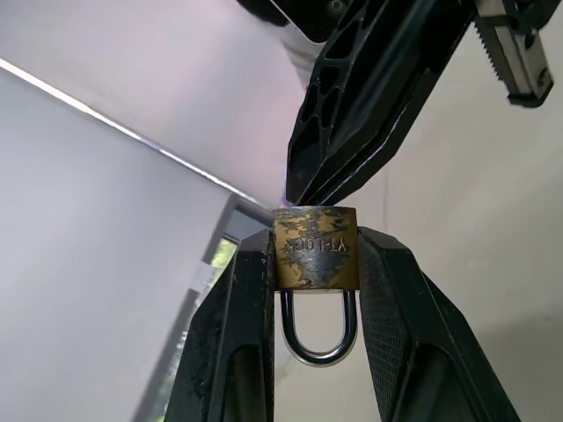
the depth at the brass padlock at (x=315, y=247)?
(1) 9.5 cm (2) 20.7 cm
1

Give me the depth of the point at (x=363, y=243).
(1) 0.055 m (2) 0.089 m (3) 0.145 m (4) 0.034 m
2

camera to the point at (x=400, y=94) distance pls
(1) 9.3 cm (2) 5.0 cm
1

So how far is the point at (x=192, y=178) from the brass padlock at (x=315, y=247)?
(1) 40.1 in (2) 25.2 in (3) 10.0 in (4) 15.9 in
1

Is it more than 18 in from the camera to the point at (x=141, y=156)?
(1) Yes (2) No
1

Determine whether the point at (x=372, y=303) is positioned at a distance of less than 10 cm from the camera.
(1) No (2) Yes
2

